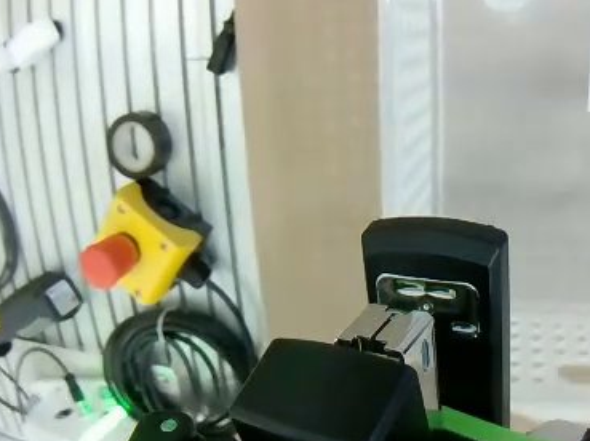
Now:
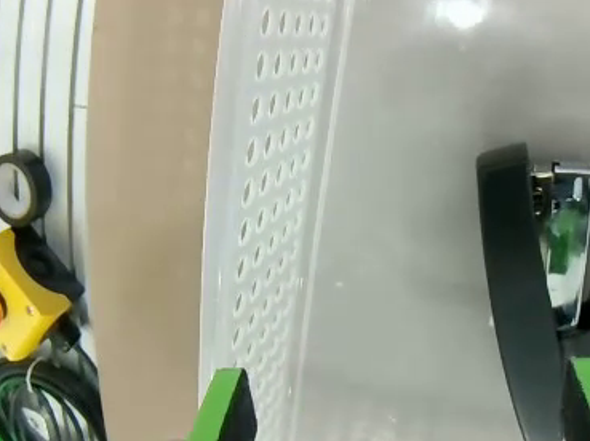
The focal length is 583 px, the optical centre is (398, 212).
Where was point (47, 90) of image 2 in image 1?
[156, 53]
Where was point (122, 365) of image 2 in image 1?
[278, 229]
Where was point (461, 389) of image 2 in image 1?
[576, 174]
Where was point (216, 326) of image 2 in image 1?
[393, 87]
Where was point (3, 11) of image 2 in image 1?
out of view
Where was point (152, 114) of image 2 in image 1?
out of view
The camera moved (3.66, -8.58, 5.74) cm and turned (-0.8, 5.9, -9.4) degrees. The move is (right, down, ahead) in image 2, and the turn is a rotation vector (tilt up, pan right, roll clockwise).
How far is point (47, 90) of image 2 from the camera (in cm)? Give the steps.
Same point in image 1: (156, 53)
Lens distortion: too large to triangulate
Depth by eye ≈ 37.4 cm
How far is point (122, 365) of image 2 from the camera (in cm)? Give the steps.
Same point in image 1: (278, 229)
Lens distortion: too large to triangulate
Depth by eye ≈ 26.5 cm
